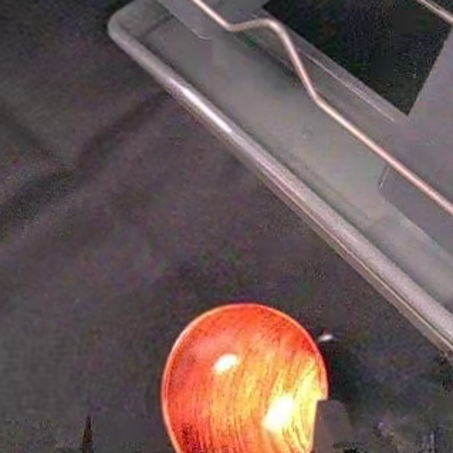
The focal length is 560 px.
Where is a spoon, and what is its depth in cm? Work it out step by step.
Position in the image: (246, 374)
Endpoints: (172, 441), (327, 388)
Size in the image = √((327 - 172)² + (441 - 388)²) = 164 px
True size ≈ 6.0 cm
Distance = focal length × true size / size in the image = 560 × 6.0 / 164 = 20.5 cm
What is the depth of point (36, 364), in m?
0.25
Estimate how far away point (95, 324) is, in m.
0.25
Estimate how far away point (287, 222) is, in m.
0.26
